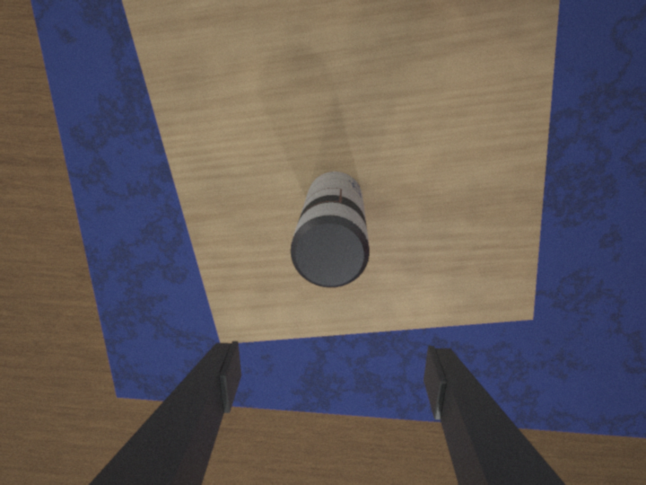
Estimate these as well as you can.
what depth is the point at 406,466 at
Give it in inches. 57 inches
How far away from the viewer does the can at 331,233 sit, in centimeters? 25 centimeters
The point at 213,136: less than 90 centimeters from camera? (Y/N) Y
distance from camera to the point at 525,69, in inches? 13 inches
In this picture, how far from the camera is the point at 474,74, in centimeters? 33 centimeters
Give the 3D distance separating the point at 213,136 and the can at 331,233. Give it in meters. 0.18 meters
